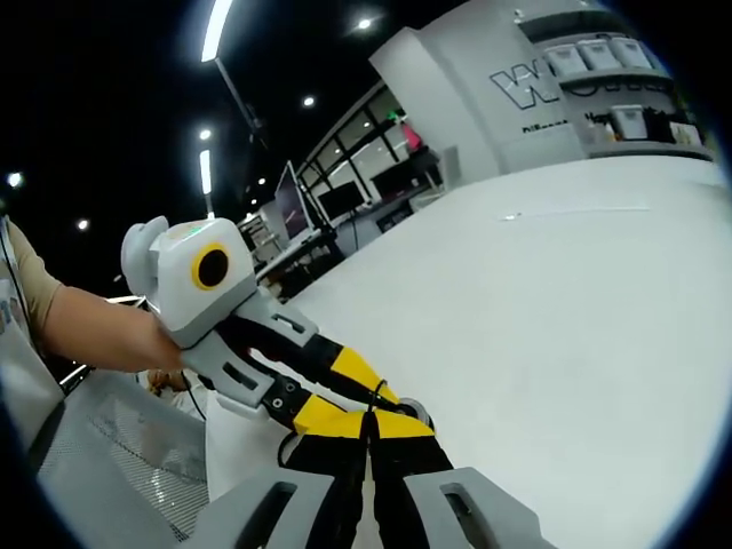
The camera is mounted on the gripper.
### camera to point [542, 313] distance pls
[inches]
Roughly 6.3 in

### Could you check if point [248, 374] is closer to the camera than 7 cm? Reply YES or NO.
NO

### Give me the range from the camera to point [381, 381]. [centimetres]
Roughly 14.1 cm

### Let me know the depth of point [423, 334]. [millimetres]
Roughly 224 mm

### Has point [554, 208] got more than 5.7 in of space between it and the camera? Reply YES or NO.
YES

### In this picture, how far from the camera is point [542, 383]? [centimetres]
Roughly 11.3 cm

